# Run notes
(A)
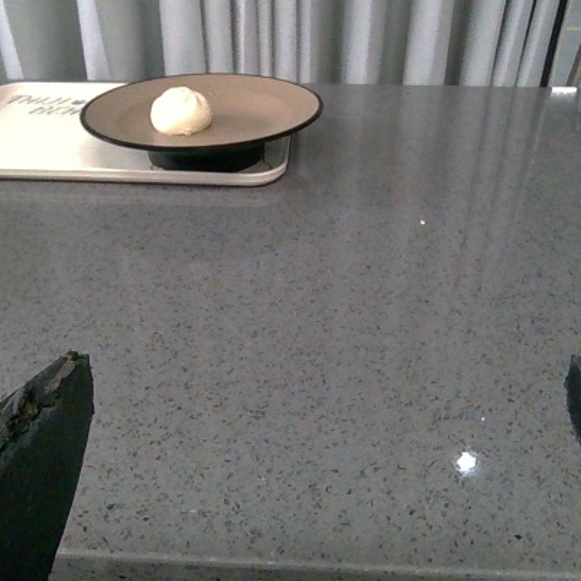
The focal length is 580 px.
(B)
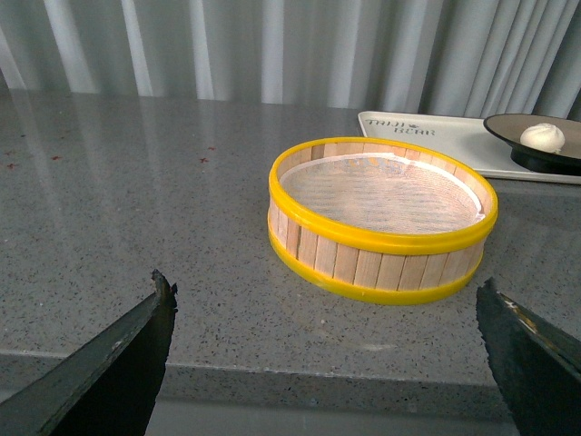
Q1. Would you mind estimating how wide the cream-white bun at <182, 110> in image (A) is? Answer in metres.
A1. 0.057 metres

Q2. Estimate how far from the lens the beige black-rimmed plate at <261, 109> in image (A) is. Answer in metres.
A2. 0.598 metres

